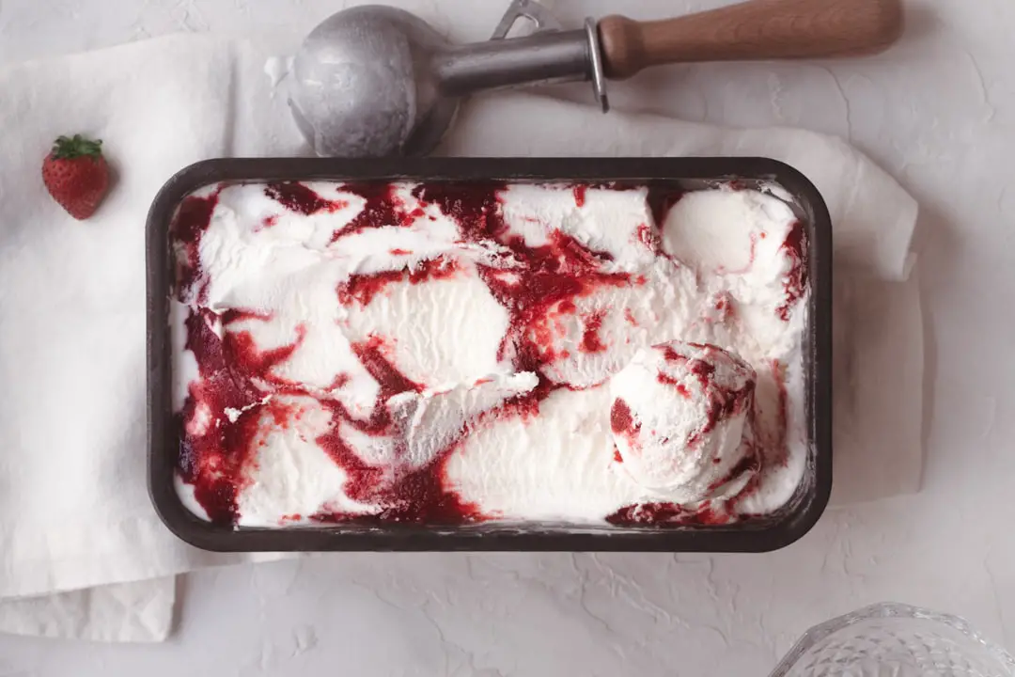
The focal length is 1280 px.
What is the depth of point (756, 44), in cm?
48.3
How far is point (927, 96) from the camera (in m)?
0.516
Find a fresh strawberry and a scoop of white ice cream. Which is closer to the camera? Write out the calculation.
Fresh strawberry: at (76, 175), depth ≈ 49.6 cm
Scoop of white ice cream: at (685, 420), depth ≈ 42.1 cm
Comparison: 42.1 < 49.6
Closer to the camera: scoop of white ice cream
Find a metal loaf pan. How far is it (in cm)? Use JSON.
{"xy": [496, 533], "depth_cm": 44.9}
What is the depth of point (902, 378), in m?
0.511
